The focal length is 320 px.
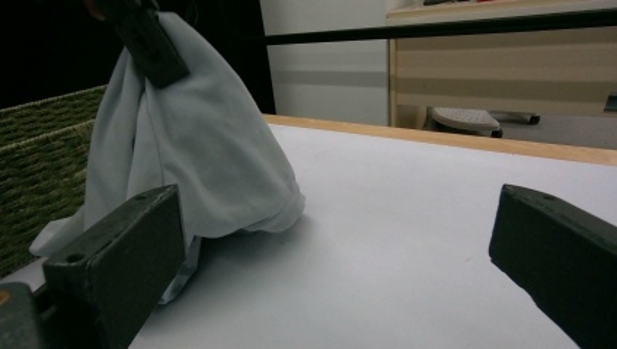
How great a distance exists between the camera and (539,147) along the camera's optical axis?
428 mm

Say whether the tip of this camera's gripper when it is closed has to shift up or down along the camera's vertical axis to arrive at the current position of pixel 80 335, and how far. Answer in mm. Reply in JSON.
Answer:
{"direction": "down", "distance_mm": 23}

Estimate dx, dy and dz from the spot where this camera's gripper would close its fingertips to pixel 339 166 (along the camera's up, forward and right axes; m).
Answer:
(0.017, 0.325, 0.035)

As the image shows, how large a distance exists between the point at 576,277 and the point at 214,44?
1.68m

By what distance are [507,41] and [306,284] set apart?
1.31m

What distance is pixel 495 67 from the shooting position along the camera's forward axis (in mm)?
1237

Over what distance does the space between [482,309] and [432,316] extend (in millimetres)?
36

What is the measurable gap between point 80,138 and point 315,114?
1487mm

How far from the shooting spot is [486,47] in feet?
4.00

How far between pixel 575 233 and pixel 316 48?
1672mm

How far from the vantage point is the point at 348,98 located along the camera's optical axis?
163.8 cm

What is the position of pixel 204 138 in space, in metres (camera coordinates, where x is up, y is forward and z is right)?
(0.025, 0.223, -0.073)

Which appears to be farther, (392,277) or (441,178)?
(441,178)

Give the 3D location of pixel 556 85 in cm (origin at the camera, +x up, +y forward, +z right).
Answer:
(32.8, 115.3, 91.4)

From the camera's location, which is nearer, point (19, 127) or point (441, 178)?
point (441, 178)

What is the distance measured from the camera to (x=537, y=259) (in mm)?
79

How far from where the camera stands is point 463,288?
0.781 feet

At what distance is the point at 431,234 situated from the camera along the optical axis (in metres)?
0.29

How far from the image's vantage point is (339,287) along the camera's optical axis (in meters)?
0.26

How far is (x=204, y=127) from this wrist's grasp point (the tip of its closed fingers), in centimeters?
14.1

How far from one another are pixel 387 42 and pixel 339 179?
1.22m

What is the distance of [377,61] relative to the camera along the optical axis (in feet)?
4.86

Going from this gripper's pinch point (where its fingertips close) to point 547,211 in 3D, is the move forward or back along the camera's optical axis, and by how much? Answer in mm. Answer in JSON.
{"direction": "back", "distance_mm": 36}

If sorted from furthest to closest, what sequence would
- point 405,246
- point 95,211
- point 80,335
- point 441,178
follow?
point 441,178 > point 405,246 > point 95,211 > point 80,335

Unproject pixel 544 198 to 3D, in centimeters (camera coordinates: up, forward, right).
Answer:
(-0.6, 8.2, 6.2)

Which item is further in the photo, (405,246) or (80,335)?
(405,246)

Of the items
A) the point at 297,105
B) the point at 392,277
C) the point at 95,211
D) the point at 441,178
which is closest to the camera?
the point at 95,211
